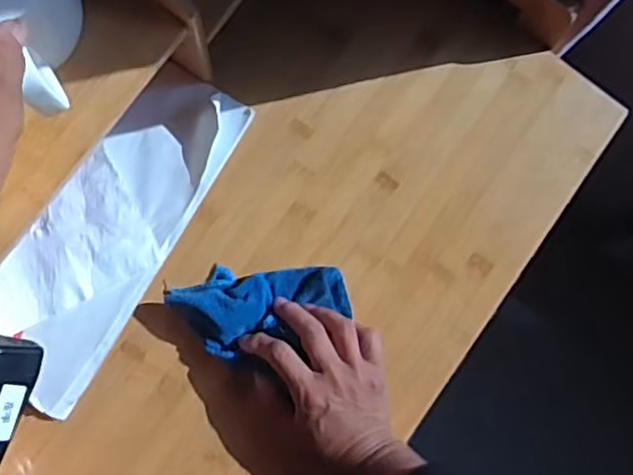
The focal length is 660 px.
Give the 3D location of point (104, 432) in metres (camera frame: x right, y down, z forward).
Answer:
(-0.171, 0.158, 0.537)

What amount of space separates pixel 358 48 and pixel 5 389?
42.3 cm

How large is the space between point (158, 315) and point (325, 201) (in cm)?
16.9

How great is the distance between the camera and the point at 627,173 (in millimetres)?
1164

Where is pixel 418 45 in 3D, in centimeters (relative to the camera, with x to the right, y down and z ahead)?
(9.1, -17.2, 59.7)

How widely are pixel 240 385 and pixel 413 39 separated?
338mm

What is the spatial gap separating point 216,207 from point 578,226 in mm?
964

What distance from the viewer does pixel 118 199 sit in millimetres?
541

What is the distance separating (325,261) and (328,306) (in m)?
0.041

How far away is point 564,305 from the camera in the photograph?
1.419 meters

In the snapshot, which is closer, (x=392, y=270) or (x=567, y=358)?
(x=392, y=270)

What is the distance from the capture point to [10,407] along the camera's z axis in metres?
0.288

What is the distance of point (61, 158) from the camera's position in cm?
42.9

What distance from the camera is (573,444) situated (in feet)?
5.090

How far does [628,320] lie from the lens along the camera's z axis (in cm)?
128.6

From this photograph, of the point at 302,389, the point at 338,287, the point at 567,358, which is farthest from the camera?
the point at 567,358

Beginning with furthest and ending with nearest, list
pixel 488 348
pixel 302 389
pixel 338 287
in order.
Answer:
pixel 488 348
pixel 338 287
pixel 302 389

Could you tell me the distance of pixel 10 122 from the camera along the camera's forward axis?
0.956 feet

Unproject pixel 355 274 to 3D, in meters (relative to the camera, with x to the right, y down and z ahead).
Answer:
(0.033, 0.031, 0.571)

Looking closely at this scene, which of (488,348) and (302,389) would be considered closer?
(302,389)

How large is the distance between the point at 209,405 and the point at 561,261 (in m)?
1.030

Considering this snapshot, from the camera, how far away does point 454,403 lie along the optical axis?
5.658 feet

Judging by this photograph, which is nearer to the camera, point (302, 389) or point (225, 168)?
point (302, 389)
